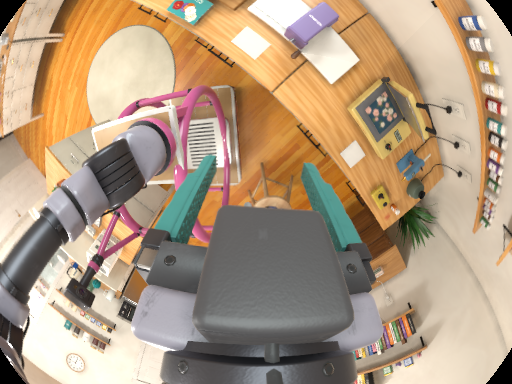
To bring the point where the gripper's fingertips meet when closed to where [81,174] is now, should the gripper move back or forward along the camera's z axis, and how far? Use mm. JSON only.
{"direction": "forward", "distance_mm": 58}

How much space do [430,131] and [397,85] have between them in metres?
0.178

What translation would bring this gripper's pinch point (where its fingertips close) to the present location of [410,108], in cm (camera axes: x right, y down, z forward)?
(43.4, -21.2, 17.2)

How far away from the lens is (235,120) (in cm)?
121.2

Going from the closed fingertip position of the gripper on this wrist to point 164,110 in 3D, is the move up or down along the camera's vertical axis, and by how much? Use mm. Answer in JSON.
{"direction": "up", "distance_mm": 207}

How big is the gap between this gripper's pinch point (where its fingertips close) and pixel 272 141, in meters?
1.376

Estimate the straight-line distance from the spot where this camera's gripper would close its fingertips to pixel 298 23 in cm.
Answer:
48.8

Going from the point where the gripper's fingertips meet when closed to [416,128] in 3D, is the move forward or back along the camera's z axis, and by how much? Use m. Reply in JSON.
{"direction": "forward", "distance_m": 0.225}

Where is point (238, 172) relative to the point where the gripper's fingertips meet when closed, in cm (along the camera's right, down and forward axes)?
(-14.3, -13.2, 126.4)

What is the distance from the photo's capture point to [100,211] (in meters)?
0.262

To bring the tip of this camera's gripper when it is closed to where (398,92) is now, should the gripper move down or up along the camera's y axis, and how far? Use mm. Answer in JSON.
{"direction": "up", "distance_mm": 273}

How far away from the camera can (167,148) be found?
0.450 m

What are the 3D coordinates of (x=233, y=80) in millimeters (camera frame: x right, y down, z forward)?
(-174, -864, 1210)

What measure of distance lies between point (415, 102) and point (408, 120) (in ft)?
0.536

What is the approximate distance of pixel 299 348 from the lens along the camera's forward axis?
0.029m

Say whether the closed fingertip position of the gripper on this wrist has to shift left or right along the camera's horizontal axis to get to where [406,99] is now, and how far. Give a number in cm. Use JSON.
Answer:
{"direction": "right", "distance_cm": 41.1}

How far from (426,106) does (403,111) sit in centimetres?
19.0

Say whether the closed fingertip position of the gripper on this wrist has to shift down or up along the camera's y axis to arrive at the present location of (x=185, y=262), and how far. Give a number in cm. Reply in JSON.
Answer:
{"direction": "down", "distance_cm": 4.9}

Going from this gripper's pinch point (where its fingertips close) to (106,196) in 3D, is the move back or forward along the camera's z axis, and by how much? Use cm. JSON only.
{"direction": "forward", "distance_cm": 12.0}

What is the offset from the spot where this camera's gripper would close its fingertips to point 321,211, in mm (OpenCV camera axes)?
(39, 37, -54)
